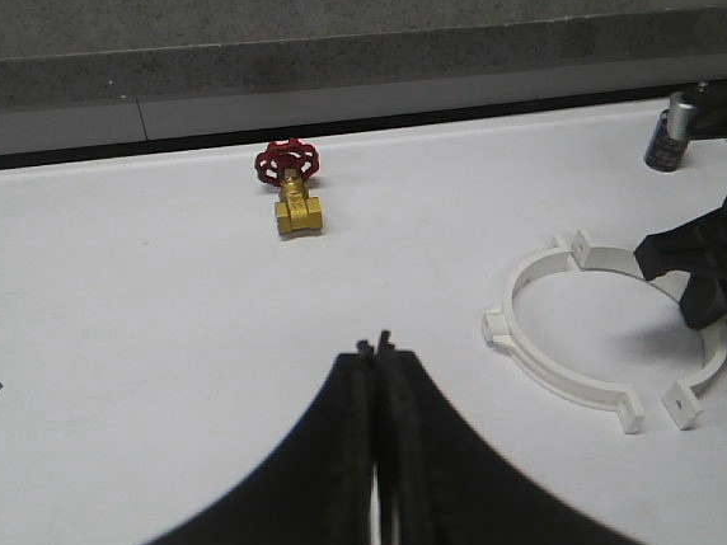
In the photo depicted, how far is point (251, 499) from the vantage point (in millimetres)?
71

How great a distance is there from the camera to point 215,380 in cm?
38.8

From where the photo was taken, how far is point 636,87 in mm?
624

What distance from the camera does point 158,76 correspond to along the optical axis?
0.501m

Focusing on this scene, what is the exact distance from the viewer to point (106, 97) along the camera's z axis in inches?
19.91

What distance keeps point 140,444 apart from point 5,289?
0.558 feet

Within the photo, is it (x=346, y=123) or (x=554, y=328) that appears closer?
(x=554, y=328)

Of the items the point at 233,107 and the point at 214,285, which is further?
the point at 233,107

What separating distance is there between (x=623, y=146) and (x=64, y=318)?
0.487 meters

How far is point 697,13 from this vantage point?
0.568 metres

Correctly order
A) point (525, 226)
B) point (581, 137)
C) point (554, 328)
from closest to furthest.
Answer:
1. point (554, 328)
2. point (525, 226)
3. point (581, 137)

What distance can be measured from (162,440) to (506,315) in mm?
222

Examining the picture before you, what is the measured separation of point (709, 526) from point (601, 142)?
1.170 ft

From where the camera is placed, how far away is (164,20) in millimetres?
520

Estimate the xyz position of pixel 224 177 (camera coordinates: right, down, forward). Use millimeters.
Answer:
(-119, -82, 532)

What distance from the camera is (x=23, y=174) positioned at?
52.9 centimetres

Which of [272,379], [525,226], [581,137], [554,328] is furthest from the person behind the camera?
[581,137]

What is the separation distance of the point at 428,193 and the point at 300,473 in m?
0.458

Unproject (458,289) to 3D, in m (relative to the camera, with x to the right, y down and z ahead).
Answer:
(0.068, 0.012, 0.444)

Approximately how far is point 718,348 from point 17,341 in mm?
442

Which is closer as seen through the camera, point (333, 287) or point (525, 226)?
point (333, 287)

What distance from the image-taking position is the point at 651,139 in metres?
0.536

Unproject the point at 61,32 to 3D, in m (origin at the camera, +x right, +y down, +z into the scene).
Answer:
(-0.241, -0.192, 0.500)
